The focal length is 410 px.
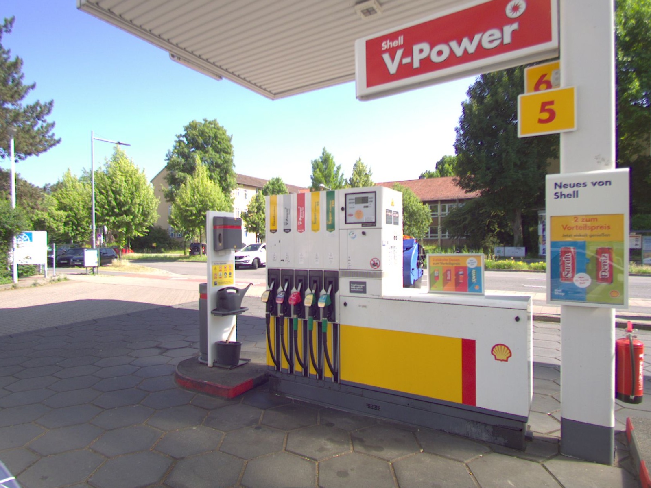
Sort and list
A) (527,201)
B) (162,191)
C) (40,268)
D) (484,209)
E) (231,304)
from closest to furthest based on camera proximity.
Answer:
(231,304)
(40,268)
(527,201)
(484,209)
(162,191)

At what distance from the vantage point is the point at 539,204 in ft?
140

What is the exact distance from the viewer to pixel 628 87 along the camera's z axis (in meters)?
2.75

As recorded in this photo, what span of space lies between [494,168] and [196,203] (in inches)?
989

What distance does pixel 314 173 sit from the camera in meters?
56.9

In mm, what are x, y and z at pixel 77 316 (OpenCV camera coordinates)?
(-5365, 1533, 8412)

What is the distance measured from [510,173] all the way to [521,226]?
22.3 ft

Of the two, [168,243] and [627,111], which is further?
[168,243]

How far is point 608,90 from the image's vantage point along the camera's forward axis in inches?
109

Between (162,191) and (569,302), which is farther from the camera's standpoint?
(162,191)

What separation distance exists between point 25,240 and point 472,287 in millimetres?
18096

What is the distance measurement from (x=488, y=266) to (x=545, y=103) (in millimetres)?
1188

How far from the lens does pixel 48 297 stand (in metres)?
11.8

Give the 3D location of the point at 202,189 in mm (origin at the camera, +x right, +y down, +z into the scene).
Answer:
(-10832, -4655, 34762)

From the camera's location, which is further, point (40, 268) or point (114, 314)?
point (40, 268)

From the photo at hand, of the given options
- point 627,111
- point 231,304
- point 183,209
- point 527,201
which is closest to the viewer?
point 627,111

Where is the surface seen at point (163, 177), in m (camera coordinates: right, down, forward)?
(-28.99, -11.57, 70.48)

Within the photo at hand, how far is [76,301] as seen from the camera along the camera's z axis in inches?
430

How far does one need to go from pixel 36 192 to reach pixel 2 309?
1493 cm

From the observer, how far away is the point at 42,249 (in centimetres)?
1611

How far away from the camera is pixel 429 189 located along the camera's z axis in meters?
77.3

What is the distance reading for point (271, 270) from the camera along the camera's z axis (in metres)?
3.97

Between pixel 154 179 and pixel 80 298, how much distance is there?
66.0 m
